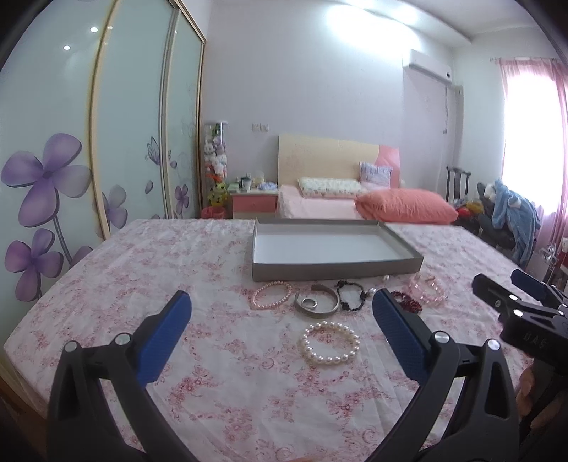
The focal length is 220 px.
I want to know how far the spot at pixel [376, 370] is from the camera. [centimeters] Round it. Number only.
19

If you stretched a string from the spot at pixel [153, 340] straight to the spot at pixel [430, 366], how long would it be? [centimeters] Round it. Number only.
10

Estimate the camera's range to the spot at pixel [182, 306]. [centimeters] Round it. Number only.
10

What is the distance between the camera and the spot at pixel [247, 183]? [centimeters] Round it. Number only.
216

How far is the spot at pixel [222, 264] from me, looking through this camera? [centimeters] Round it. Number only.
39

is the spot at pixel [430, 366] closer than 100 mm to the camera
yep

